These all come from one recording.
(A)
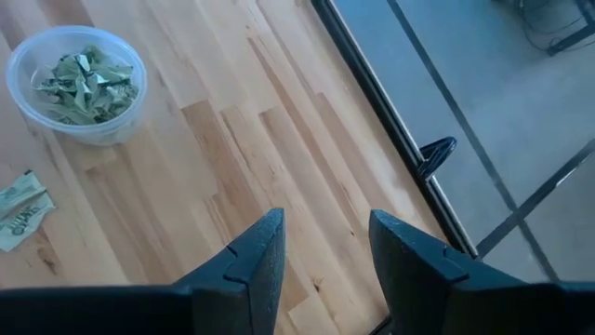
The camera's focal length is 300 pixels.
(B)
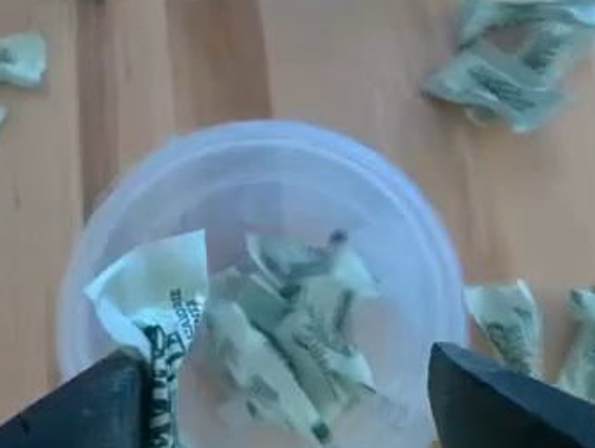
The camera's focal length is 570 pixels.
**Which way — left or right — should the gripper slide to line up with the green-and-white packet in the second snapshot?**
right

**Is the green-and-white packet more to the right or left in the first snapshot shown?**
left

